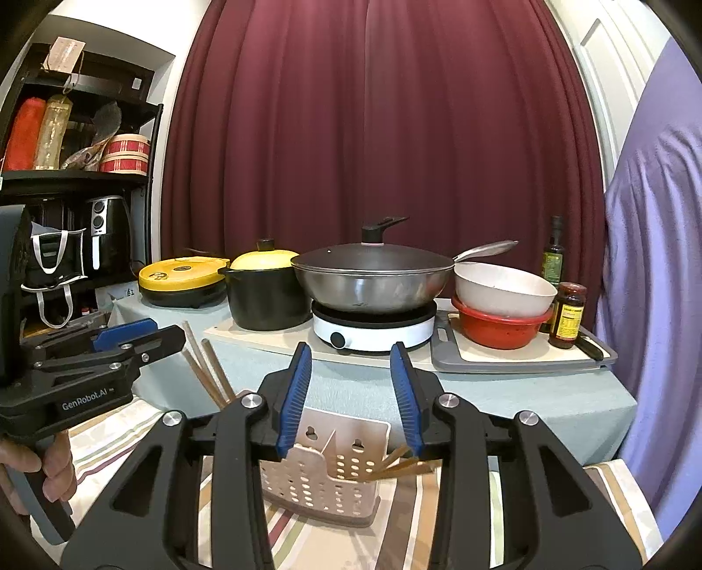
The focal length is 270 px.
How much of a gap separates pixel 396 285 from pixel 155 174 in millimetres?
1157

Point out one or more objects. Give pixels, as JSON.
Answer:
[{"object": "shelf", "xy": [74, 176]}]

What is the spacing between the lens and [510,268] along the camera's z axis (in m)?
0.563

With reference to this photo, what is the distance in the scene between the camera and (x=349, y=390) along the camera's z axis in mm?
424

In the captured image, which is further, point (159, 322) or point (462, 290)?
point (159, 322)

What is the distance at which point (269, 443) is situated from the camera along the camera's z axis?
0.220ft

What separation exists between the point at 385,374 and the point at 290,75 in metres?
1.103

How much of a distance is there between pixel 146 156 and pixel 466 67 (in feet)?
4.263

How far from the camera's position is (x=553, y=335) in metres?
0.439

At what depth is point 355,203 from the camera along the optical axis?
0.903 m

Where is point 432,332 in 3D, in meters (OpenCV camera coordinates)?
(0.165, 0.100, 0.529)

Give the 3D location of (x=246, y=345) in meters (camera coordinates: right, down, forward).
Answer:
(-0.223, 0.133, 0.535)

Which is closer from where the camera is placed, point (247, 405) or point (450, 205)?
point (247, 405)

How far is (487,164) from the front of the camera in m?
0.735

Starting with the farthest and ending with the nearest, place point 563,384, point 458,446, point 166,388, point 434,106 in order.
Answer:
point 434,106 > point 166,388 > point 563,384 > point 458,446

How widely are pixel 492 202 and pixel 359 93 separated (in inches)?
22.95

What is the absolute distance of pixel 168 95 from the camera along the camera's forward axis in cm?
84.2

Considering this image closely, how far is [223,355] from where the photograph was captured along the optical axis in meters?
0.510
